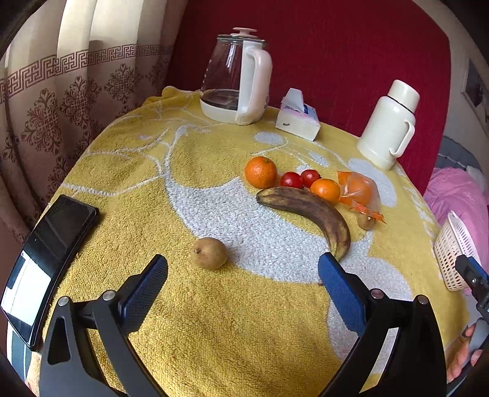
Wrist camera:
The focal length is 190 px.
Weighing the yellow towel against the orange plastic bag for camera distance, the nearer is the yellow towel.
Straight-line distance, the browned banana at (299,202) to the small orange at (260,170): 58 mm.
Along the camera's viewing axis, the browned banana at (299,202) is 200 mm out.
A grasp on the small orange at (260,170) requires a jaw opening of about 39 mm.
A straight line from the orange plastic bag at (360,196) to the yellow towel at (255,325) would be 196 mm long.
